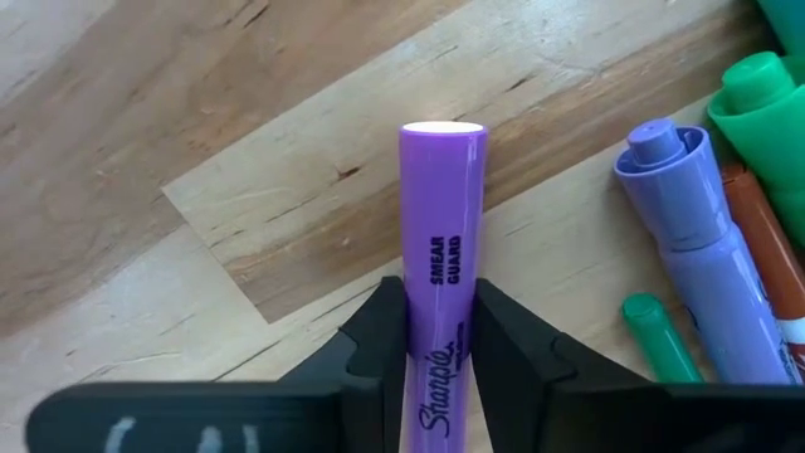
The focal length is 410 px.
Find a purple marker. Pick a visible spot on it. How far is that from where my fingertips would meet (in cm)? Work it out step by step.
Where the fingertips would meet: at (443, 302), depth ~ 11.0 cm
Purple marker: at (443, 145), depth ~ 7.6 cm
Ahead = object depth - fingertip depth = 7.6 - 11.0 = -3.4 cm
Right of the fingertips ~ -0.3 cm
Down from the fingertips ~ -3.5 cm
Distance = sqrt(ahead**2 + right**2 + down**2) = sqrt((-3.4)**2 + (-0.3)**2 + (-3.5)**2) = 4.9 cm
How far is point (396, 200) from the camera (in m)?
0.097
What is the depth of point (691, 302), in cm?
10.2
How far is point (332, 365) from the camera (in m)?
0.061
